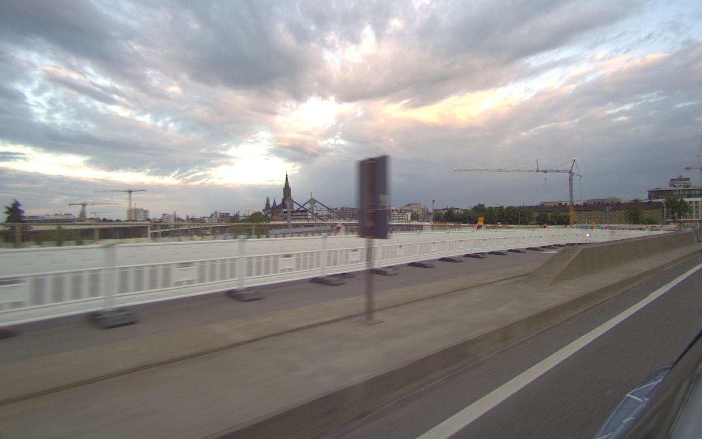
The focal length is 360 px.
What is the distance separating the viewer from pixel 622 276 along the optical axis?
7.54 meters

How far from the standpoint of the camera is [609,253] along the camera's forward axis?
29.0ft

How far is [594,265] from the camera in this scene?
8071 millimetres

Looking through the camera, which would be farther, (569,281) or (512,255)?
(512,255)

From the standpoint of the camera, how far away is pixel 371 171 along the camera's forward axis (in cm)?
427

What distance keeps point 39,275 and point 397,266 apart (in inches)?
333

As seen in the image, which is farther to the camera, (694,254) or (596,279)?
(694,254)

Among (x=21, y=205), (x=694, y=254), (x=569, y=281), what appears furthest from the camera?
(x=21, y=205)

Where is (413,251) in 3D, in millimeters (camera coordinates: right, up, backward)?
(2120, -1089, -11427)

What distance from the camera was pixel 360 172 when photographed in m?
4.52

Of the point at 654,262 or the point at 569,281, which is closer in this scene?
the point at 569,281

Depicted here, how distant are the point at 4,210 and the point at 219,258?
36136mm

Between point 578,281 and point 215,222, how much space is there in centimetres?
1311

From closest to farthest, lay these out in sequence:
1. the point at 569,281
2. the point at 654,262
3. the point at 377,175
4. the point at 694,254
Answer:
the point at 377,175
the point at 569,281
the point at 654,262
the point at 694,254

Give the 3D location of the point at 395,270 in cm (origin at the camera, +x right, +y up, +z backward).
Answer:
(131, -144, -978)

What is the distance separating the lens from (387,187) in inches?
163

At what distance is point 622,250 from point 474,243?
581cm

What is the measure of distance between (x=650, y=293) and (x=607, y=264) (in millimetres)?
1722

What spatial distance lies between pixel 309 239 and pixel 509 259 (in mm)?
8875

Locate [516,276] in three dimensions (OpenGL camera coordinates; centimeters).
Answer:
(372, -127, -792)

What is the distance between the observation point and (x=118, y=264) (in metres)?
5.32

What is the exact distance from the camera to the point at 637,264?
9362 mm

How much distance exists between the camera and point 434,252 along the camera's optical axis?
496 inches
